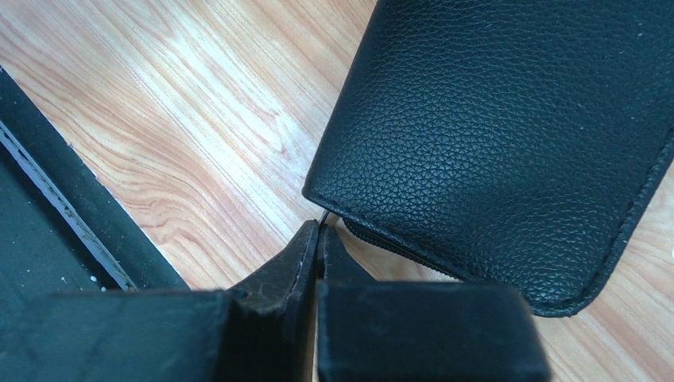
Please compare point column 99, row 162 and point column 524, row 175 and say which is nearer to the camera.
Point column 524, row 175
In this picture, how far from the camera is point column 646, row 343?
Approximately 13.0 centimeters
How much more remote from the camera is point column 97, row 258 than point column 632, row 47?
Approximately 6.9 centimeters
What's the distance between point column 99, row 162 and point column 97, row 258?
Approximately 5.2 centimeters
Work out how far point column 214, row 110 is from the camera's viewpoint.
Approximately 16.3 centimeters
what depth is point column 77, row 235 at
Approximately 18.4 centimeters
